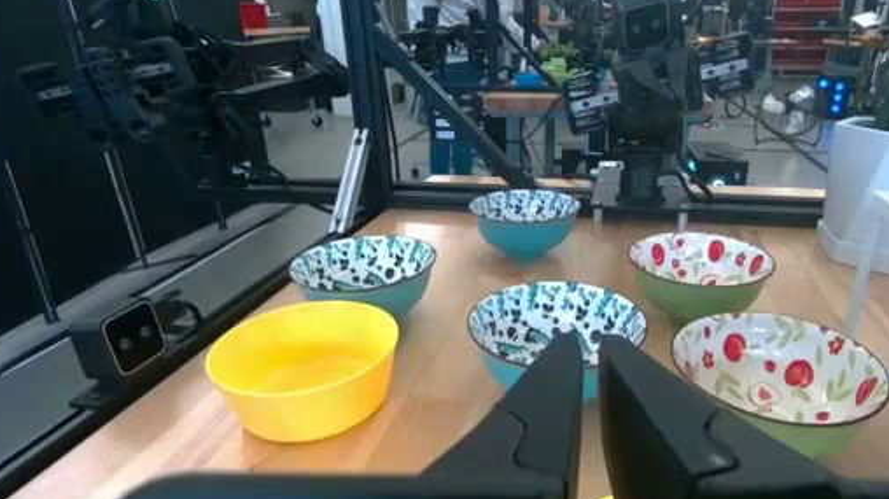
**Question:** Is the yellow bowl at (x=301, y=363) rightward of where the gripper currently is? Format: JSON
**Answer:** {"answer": false}

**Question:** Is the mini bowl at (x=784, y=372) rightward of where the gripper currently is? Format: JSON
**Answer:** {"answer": true}

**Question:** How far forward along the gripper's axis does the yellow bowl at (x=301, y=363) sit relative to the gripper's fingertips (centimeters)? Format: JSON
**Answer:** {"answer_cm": 29.4}

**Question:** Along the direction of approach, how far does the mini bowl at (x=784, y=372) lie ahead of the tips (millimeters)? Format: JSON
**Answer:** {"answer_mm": 257}

